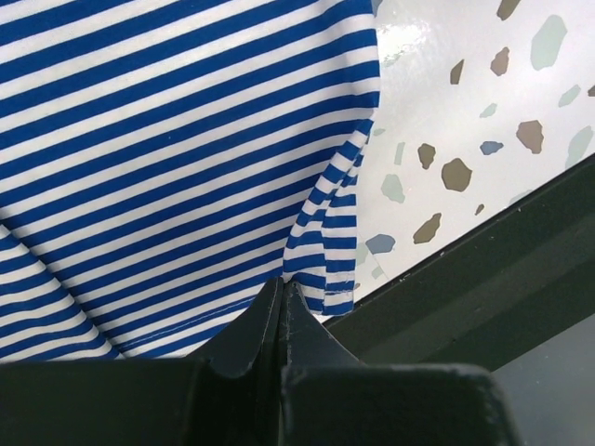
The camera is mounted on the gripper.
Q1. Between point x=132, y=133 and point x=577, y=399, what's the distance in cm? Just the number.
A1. 36.1

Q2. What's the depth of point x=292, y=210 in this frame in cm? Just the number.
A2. 16.4

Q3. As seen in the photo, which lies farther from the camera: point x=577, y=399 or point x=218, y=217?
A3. point x=577, y=399

